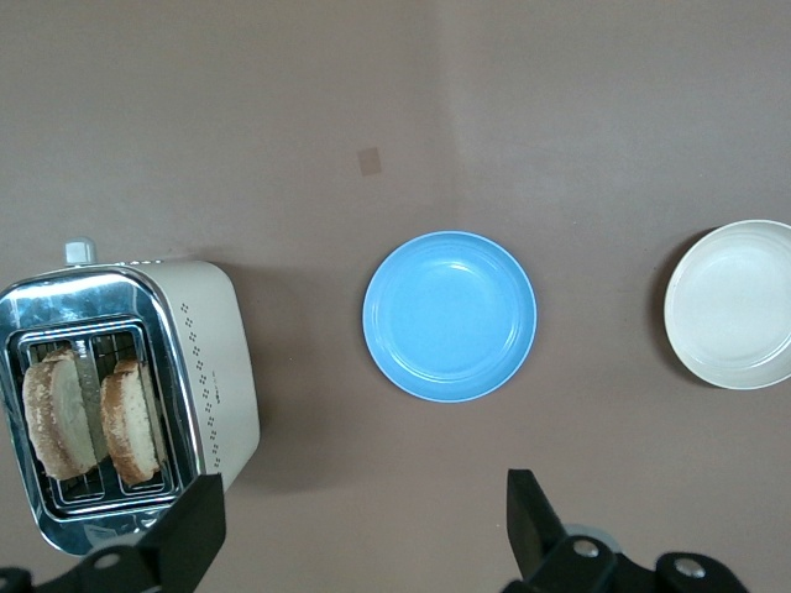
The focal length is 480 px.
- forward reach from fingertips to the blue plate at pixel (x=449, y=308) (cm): 40.4
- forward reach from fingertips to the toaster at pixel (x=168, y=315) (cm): 23.5
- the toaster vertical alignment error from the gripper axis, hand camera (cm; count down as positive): -3.0
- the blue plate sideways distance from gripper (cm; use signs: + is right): 6.8
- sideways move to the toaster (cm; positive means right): -18.2
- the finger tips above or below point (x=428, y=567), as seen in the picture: above
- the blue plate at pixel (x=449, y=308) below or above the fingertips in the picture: above
